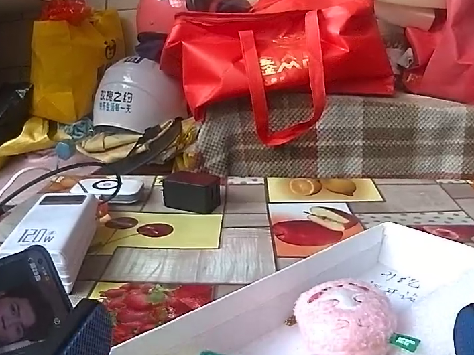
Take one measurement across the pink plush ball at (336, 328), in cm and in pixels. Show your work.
Physical size ≈ 5.5 cm
Endpoints: (304, 342), (391, 306)
Size in pixels = √((391 − 304)² + (342 − 306)²) = 94 px
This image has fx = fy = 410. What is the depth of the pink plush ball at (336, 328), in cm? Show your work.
Distance from the camera = focal length × physical size / size in pixels = 410 × 5.5 / 94 = 24.0 cm
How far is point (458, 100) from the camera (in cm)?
72.6
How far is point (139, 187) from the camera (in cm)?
51.4
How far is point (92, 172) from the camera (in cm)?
72.0
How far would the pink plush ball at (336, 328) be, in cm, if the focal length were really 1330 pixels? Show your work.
Distance from the camera = focal length × physical size / size in pixels = 1330 × 5.5 / 94 = 77.8 cm
